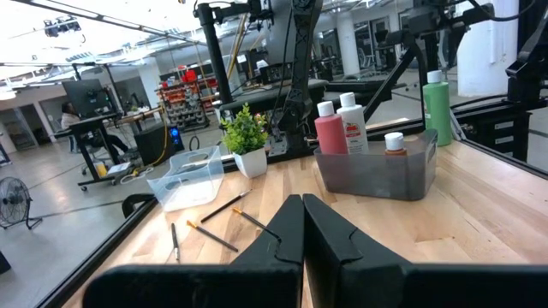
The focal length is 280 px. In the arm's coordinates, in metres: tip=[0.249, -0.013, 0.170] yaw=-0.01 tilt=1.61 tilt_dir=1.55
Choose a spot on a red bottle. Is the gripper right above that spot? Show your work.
Red bottle: pixel (330, 127)
Where the gripper would land: below the picture
Offset right in the picture ≈ 0.072 m
Offset up in the picture ≈ 0.397 m
Picture right, in the arm's axes = (cos(yaw), sin(yaw)) = (cos(-0.01), sin(-0.01)) = (1.000, -0.010)
Picture up, in the arm's axes = (-sin(yaw), cos(yaw)) = (0.010, 1.000)
Move = offset right · picture right + offset up · picture up = 0.072 · (1.000, -0.010) + 0.397 · (0.010, 1.000) = (0.076, 0.396) m
New position = tip + move = (0.249, -0.013) + (0.076, 0.396) = (0.325, 0.383) m
Distance to move = √(0.076² + 0.396²) = 0.403 m
Lined up (within 0.02 m)? 0.403 ≥ 0.02, so no
